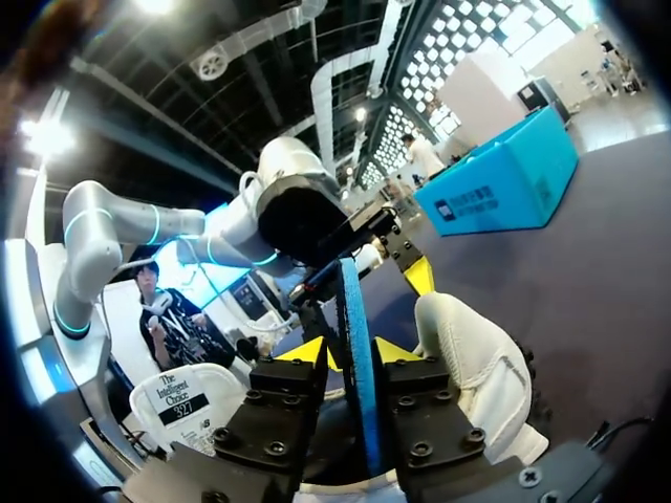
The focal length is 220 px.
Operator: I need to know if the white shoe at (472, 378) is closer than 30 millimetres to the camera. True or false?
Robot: false
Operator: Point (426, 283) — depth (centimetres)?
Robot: 15.0 centimetres
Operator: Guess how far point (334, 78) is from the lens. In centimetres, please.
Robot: 430.4 centimetres
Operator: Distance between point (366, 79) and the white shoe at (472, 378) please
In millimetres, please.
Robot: 7055 millimetres
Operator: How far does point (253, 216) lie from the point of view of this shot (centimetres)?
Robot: 30.0 centimetres
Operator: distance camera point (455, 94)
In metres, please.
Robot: 3.887 metres
